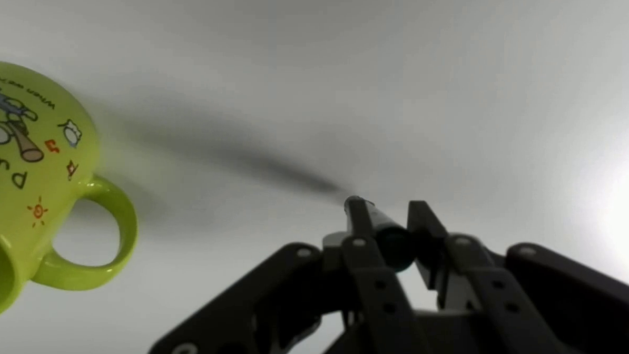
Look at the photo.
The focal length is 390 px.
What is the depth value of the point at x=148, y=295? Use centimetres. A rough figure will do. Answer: The camera is 31 cm from the point at x=148, y=295.
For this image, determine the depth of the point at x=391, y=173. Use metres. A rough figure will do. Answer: I'd estimate 0.27 m.
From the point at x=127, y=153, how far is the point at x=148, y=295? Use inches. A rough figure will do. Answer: About 5 in.
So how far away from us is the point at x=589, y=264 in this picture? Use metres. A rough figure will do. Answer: Approximately 0.35 m.
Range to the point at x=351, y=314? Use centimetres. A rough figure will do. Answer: The point at x=351, y=314 sits about 11 cm away.
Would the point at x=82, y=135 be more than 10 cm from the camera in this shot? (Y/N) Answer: Y
